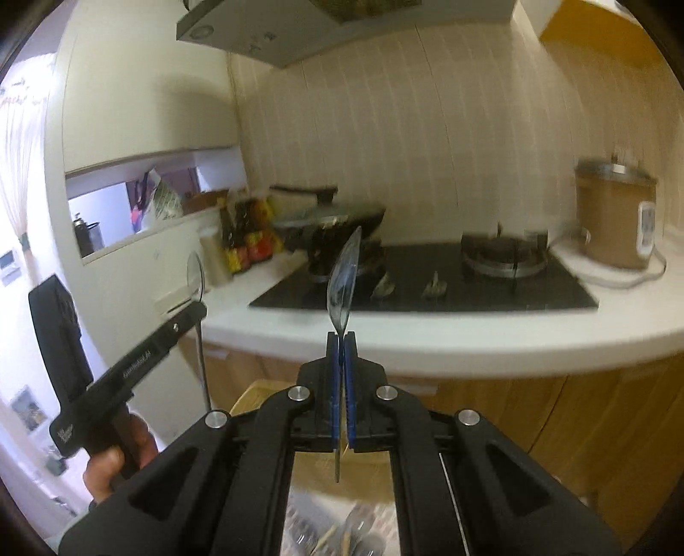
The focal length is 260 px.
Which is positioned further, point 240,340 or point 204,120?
point 204,120

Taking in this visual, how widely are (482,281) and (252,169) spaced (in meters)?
0.984

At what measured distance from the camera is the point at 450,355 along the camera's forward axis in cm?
32.9

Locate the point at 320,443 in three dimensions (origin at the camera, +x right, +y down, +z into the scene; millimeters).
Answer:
(-6, 48, 65)

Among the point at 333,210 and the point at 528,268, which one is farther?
the point at 333,210

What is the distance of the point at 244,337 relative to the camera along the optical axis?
1.626 feet

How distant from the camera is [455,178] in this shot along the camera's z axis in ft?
2.453

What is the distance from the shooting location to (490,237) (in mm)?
559

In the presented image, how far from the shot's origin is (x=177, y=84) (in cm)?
62.7

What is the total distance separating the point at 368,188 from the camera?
87.7 cm

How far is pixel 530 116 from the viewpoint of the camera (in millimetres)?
547

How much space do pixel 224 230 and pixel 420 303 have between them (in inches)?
27.17

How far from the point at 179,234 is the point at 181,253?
6.6 centimetres

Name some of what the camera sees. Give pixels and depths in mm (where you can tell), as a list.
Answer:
- edge-on spoon (344,273)
- counter (426,338): 360 mm

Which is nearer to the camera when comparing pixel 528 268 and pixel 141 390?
pixel 528 268

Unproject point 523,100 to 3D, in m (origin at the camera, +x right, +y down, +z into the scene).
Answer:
(0.574, -0.559, 0.533)

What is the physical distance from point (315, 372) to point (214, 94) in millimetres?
1178

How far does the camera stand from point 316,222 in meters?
0.528
